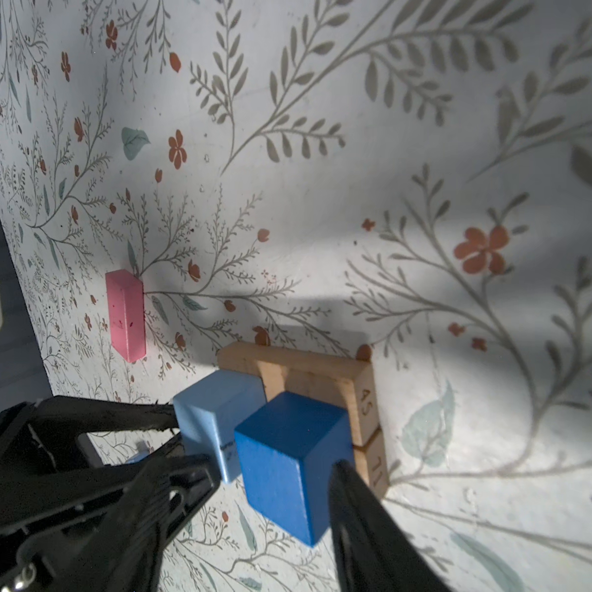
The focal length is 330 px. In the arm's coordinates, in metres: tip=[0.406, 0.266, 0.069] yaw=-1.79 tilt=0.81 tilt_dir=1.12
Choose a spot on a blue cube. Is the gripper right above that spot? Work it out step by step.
Blue cube: at (294, 438)
Going straight down, the gripper lands at: (284, 445)
Offset right in the image ≈ 0.001 m
Offset up in the image ≈ 0.000 m
Image right, in the arm's axes = (cos(yaw), sin(yaw)) = (cos(-1.79), sin(-1.79)) = (-0.217, -0.976)
Image up, in the arm's axes = (-sin(yaw), cos(yaw)) = (0.976, -0.217)
Move = offset right × image right + offset up × image up = 0.001 × (-0.217, -0.976) + 0.000 × (0.976, -0.217) = (0.000, -0.001) m
Target = tip + move = (0.406, 0.266) + (0.000, -0.001) = (0.406, 0.265) m
Length of the move = √(0.000² + (-0.001)²) = 0.001 m
Lined up (within 0.02 m)? 0.001 < 0.02, so yes
